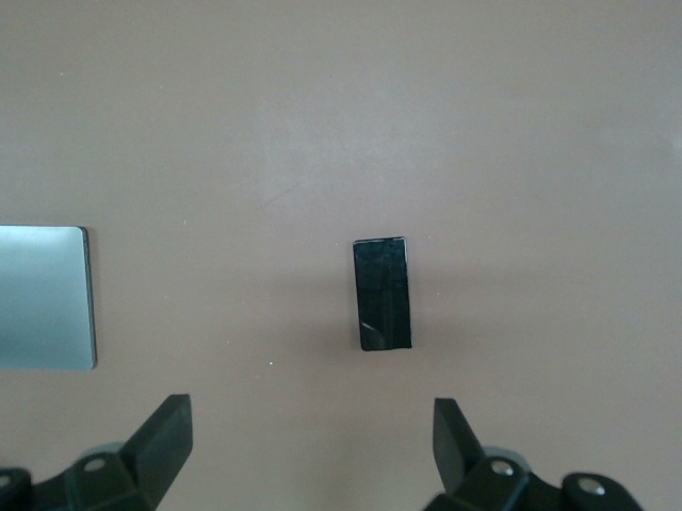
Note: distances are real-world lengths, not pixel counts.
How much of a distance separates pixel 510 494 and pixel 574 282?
1.780ft

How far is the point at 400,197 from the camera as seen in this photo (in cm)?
55.8

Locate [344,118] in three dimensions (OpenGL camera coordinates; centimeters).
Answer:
(0.1, 18.4, -54.7)

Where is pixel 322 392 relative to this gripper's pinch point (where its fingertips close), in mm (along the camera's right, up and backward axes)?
(-20, -137, -434)

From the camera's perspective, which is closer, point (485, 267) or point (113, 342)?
point (485, 267)

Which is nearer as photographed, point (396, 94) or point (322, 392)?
point (396, 94)

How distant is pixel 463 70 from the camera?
53.3 cm

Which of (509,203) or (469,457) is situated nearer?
(469,457)

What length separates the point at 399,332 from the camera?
1.900 ft

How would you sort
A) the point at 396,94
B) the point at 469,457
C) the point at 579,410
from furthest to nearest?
the point at 579,410
the point at 396,94
the point at 469,457

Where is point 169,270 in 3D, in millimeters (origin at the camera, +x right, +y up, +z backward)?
(-247, -20, -585)

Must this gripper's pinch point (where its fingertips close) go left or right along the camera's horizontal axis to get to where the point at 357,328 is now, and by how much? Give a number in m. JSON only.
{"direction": "right", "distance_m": 0.030}

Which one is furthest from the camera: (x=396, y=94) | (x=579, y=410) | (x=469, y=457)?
(x=579, y=410)

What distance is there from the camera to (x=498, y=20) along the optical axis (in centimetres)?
52.2

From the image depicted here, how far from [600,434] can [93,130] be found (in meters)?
0.834

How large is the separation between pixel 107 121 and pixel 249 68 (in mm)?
212

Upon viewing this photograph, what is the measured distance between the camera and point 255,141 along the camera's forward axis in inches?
21.90

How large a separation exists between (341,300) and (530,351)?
274 mm

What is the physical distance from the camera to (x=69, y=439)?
2.048 ft

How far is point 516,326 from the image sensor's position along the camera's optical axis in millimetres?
572

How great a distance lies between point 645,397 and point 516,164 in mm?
378

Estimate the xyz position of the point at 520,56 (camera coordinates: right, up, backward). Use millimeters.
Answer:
(228, 258, -527)

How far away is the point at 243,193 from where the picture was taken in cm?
56.7

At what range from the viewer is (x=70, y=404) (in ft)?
2.026

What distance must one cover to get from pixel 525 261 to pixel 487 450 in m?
0.281

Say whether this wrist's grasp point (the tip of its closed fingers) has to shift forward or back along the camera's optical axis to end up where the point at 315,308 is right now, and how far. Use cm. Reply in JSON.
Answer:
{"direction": "forward", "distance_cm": 41.9}

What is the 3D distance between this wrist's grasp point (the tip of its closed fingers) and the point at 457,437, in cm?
6.3
